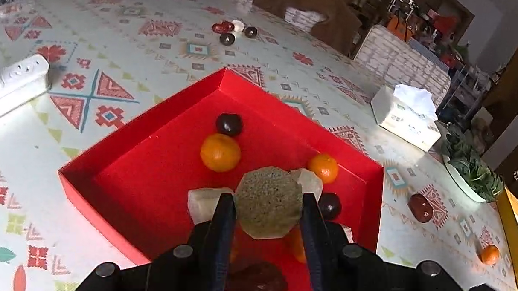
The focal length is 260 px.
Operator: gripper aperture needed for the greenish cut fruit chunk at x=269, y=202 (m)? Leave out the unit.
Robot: 0.030
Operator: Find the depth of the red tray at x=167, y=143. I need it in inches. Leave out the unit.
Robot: 9.4
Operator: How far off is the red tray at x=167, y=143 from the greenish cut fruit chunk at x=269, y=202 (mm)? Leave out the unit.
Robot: 160
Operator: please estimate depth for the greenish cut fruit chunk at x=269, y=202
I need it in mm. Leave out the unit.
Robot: 114
